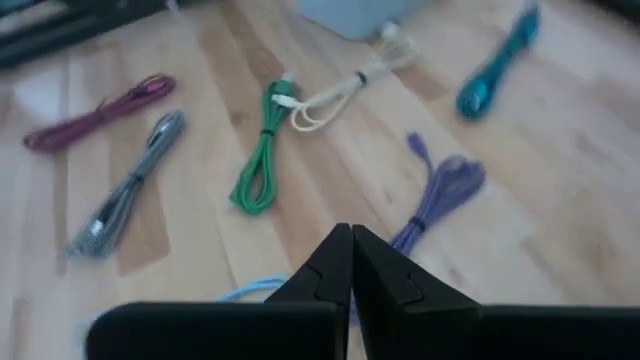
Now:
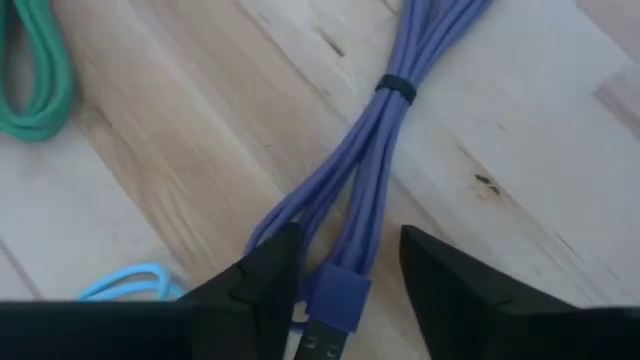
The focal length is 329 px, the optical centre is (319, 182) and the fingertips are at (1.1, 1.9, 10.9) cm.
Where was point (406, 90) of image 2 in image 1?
[422, 225]
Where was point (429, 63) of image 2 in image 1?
[436, 216]
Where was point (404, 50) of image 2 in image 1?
[425, 207]
